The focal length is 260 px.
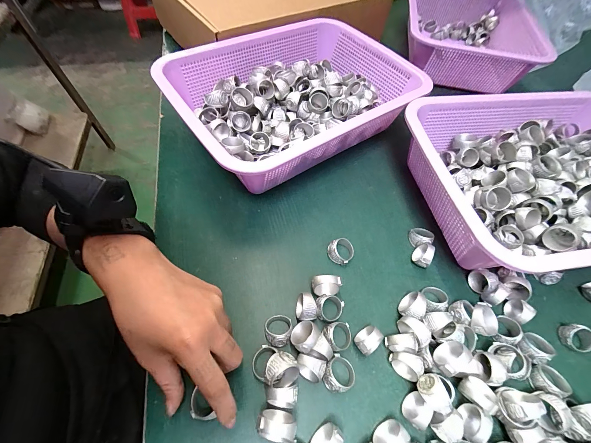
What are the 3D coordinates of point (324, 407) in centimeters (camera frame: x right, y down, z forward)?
(2.3, 15.2, 21.4)

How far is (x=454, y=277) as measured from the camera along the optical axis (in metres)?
0.28

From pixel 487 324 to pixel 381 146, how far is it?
0.26 m

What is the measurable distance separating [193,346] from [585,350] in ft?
1.14

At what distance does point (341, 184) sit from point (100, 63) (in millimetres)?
1895

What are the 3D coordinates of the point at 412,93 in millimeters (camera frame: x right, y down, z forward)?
(144, -157, 323)

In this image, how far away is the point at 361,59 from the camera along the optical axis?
41.4cm

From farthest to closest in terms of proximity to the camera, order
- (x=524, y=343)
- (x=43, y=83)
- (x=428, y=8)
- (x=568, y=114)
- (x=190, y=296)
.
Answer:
(x=43, y=83) > (x=428, y=8) > (x=568, y=114) > (x=524, y=343) > (x=190, y=296)

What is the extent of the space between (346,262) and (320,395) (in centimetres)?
12.1

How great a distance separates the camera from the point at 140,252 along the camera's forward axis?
204 mm

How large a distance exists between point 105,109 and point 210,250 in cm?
155.8

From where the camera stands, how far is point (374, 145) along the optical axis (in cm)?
39.3

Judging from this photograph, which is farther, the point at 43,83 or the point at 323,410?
the point at 43,83

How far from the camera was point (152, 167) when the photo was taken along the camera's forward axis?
4.026 feet

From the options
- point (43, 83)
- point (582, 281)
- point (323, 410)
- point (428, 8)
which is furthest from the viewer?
point (43, 83)

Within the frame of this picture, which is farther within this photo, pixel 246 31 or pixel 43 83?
pixel 43 83

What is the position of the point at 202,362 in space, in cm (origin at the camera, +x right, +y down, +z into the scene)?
(-6.0, 9.0, 16.9)

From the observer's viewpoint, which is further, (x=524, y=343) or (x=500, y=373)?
(x=524, y=343)

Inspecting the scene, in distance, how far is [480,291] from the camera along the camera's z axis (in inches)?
10.70

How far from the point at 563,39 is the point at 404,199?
0.64 m

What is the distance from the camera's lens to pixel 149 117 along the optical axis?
1.32 m

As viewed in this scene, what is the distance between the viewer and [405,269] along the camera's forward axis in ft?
0.94

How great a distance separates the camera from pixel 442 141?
1.165 feet
